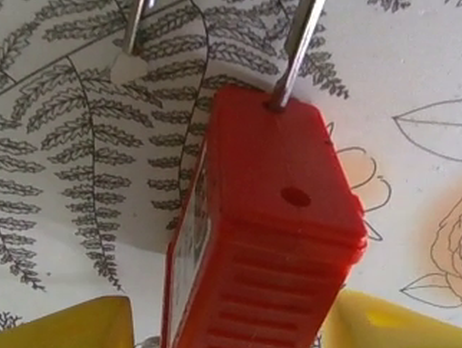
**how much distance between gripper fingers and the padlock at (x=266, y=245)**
2.5 cm

